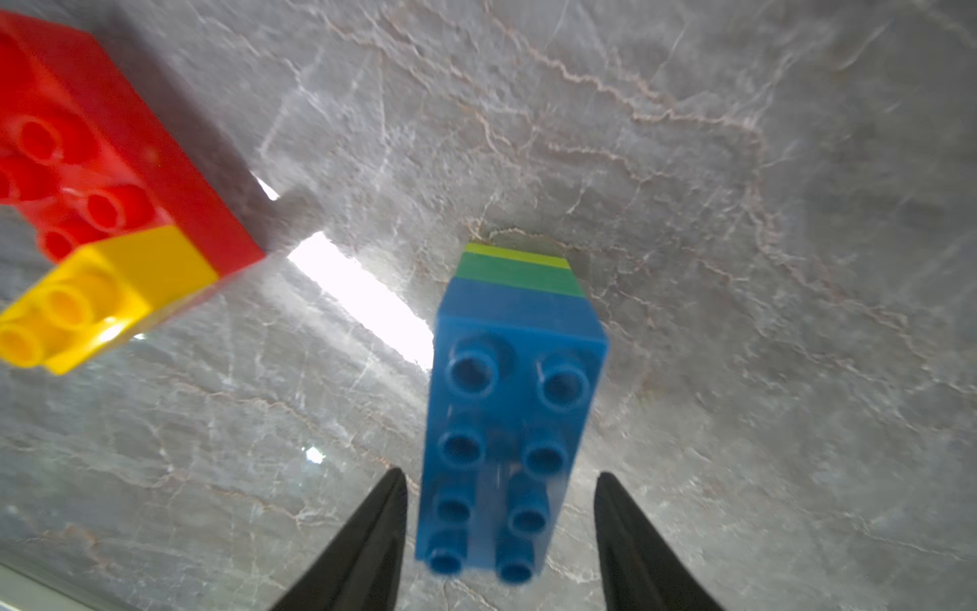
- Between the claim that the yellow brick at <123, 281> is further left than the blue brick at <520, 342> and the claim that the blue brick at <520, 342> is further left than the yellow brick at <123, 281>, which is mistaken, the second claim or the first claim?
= the second claim
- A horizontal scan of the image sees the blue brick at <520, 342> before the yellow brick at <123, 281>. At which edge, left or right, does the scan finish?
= left
